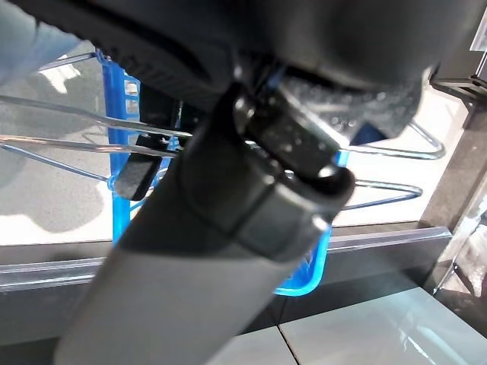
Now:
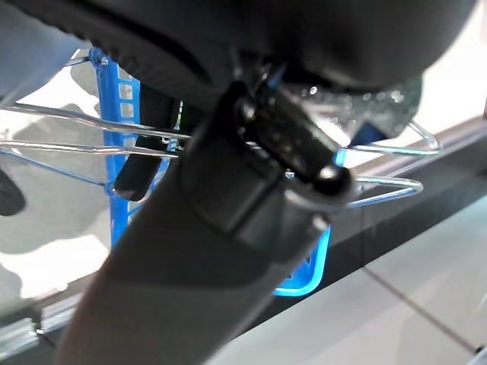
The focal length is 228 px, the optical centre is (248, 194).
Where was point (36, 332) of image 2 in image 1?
out of view
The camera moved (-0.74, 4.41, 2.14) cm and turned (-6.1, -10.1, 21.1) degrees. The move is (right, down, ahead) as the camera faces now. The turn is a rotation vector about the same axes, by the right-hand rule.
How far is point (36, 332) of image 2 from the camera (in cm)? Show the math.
Match in image 1: out of view, so can't triangulate
Depth by eye ≈ 44.6 cm
